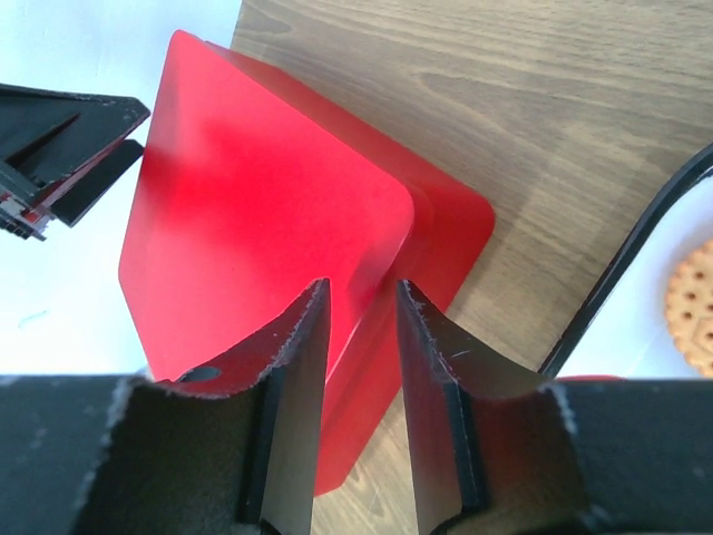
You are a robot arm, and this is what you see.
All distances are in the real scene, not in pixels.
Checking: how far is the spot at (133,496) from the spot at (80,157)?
255 mm

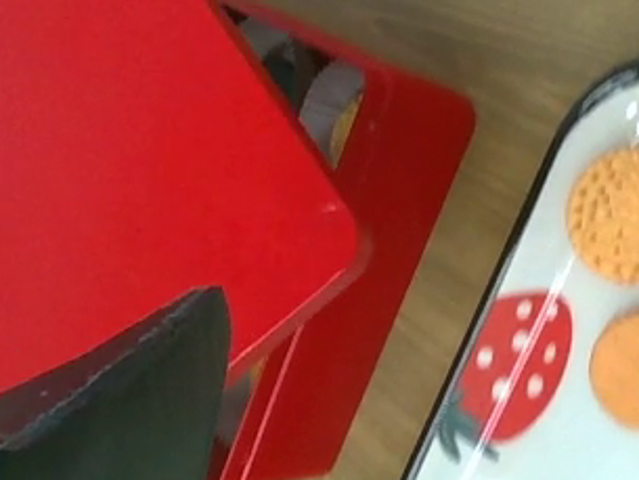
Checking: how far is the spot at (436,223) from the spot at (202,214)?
137 mm

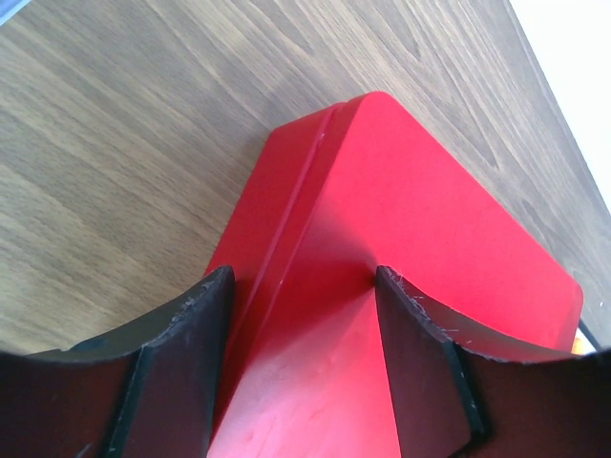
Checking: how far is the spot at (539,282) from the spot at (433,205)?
114 mm

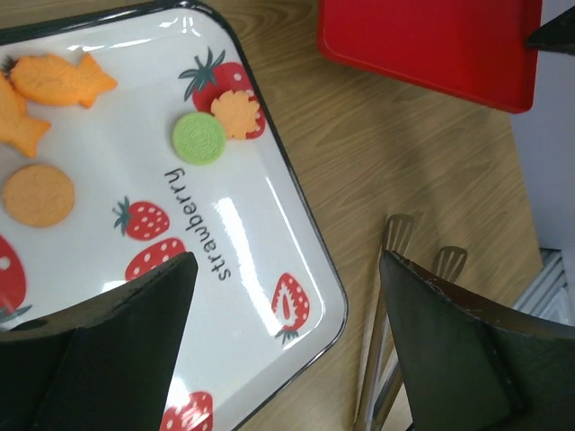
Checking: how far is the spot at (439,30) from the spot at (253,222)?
246 mm

